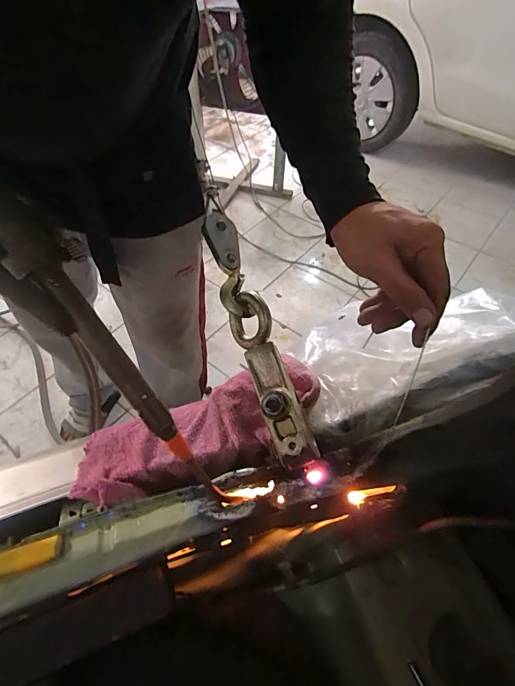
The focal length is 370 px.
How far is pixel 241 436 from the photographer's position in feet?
1.484

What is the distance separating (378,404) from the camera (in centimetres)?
41.5

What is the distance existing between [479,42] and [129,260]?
2.011 meters

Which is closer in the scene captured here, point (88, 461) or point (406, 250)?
point (406, 250)

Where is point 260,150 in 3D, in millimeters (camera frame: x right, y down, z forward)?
(17, -1251, 2416)

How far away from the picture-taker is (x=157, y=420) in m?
0.349

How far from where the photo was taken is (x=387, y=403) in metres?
0.410

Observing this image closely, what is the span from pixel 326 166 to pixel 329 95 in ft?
0.192

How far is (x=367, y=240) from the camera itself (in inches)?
12.35

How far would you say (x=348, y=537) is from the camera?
531 millimetres

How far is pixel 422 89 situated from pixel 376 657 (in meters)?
2.282

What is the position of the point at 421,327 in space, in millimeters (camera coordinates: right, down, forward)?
(136, -13, 309)

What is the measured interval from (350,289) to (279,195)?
752mm

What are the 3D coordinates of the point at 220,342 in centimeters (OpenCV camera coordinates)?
(-14.1, -0.3, 140.7)

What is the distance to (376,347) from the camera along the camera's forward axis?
0.435 m

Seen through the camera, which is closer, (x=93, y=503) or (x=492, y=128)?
(x=93, y=503)

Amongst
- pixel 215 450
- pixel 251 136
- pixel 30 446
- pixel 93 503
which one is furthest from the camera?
pixel 251 136

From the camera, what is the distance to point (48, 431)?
1.204 meters

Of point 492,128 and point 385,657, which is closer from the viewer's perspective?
point 385,657

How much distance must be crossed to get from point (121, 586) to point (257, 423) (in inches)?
8.74

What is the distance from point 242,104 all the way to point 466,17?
3.409 ft

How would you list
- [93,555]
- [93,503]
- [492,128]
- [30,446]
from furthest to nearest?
[492,128] → [30,446] → [93,503] → [93,555]

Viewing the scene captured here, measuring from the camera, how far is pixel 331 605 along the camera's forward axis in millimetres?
525
